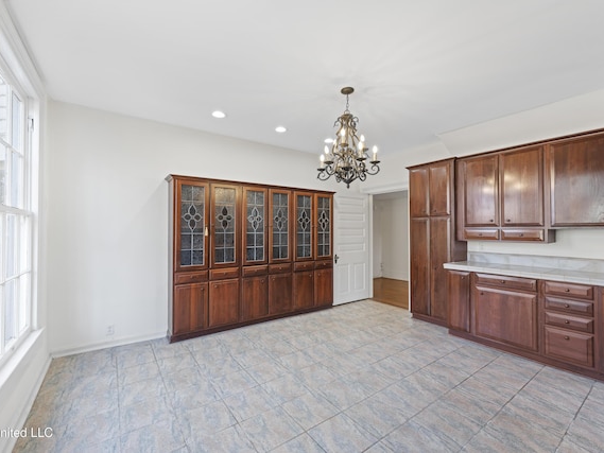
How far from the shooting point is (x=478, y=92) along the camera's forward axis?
9.51 ft

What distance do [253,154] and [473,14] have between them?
3299mm

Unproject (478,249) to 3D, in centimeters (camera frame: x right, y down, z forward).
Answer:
(260, 34, 414)

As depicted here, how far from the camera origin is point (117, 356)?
3085 millimetres

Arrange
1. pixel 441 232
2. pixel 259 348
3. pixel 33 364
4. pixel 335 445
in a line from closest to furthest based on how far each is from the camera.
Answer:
pixel 335 445 → pixel 33 364 → pixel 259 348 → pixel 441 232

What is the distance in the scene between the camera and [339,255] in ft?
17.4

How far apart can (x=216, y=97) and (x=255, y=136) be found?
127 cm

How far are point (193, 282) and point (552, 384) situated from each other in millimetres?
3901

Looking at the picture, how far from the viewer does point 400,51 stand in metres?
2.25

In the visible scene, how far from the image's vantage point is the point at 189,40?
2115mm

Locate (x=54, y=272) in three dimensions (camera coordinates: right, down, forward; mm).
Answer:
(-2747, 506, 3082)

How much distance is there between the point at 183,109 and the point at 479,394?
4.19m

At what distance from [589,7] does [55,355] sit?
216 inches

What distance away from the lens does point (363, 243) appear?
5.69 m

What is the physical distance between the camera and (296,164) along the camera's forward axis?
5034 mm

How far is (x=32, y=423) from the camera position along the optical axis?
6.64 ft

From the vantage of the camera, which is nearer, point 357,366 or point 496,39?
point 496,39

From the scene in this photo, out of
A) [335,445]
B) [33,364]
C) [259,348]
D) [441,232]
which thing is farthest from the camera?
[441,232]

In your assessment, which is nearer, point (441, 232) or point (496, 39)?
point (496, 39)

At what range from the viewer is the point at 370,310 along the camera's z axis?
492 cm

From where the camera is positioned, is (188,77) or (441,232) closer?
(188,77)

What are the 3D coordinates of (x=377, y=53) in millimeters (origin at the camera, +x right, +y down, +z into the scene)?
(613, -1413, 2283)

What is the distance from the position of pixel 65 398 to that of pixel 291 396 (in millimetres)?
1887
